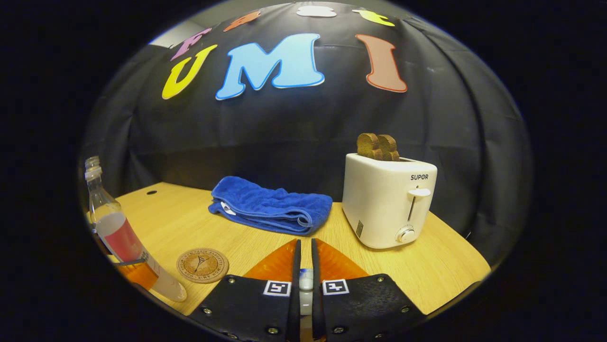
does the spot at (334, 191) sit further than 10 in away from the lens Yes
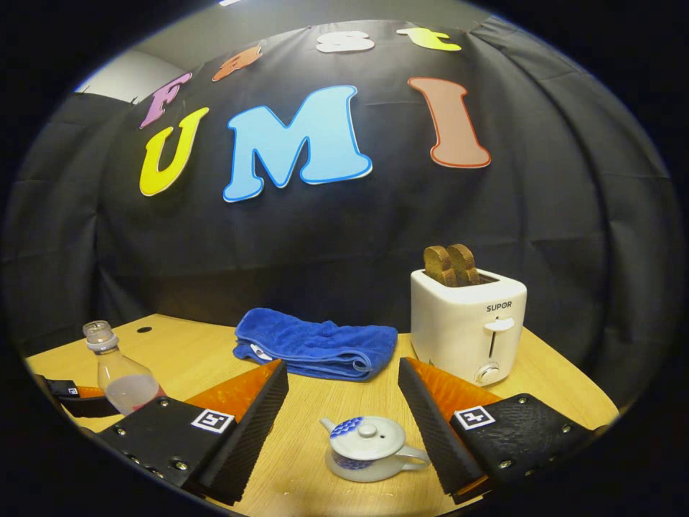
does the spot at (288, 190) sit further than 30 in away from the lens No
